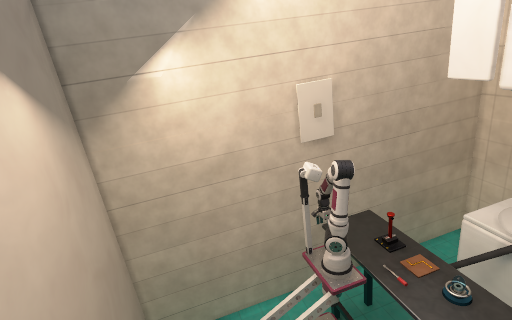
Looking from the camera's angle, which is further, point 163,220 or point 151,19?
point 163,220

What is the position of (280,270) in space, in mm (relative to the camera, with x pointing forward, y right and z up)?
(2531, 209, -942)

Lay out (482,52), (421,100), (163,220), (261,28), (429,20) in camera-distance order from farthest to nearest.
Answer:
(421,100)
(429,20)
(163,220)
(261,28)
(482,52)

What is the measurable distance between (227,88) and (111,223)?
1.170 meters

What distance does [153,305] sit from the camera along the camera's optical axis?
224.5cm

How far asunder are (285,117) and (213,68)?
1.983 feet

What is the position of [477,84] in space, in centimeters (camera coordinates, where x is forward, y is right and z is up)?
(258.8, 193.2, 65.9)

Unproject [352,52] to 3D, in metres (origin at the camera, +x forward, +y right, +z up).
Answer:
(2.124, 0.691, 0.769)

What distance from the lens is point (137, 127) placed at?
1.825 meters

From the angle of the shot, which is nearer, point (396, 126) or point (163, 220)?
point (163, 220)

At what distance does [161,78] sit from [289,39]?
2.828ft

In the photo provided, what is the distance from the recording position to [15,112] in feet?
3.512

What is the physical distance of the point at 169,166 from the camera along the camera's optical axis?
6.433ft

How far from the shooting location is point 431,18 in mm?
2242

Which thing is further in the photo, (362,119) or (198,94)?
(362,119)

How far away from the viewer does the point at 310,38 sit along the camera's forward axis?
1.996m

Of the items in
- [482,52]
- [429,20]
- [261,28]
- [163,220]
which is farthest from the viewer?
[429,20]

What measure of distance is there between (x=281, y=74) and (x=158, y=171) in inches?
41.15

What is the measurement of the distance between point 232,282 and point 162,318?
1.951 feet

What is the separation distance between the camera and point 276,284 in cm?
256.4

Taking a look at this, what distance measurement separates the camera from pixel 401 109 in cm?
241.3

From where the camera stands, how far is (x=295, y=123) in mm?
2153

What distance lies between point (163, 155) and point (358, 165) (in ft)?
5.054
